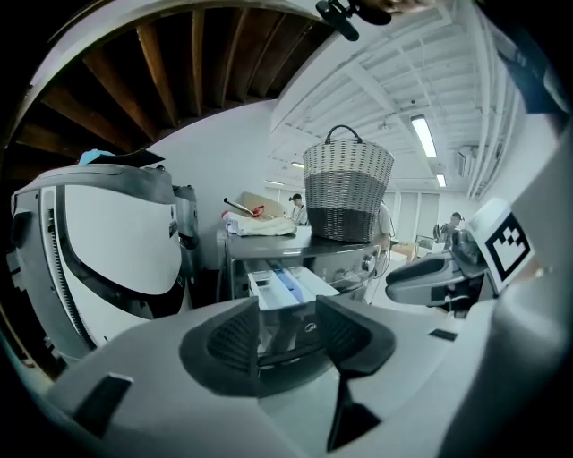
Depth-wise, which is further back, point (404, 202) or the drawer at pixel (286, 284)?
point (404, 202)

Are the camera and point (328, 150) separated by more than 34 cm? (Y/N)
Y

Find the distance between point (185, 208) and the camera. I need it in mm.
899

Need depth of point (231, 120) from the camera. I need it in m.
1.295

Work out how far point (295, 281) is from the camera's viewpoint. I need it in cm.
30.8

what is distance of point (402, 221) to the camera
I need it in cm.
417.3

